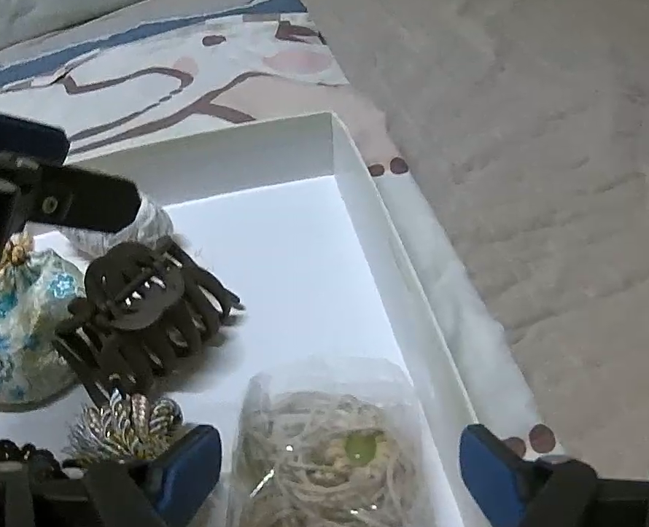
### How far from the camera would you say the spot at <372, 377> is (centimetres)?
25.9

### So how far is the spot at <564, 205> from the floral pouch near <17, 334> (centimetres)?
36.8

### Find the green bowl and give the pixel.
green bowl not visible

### Where in the image do you see the white box, and how far from the camera (in centimetres)?
<392, 246>, 26.6cm

### Point to the metallic tassel, then give the depth in centimetres.
<130, 425>, 20.8cm

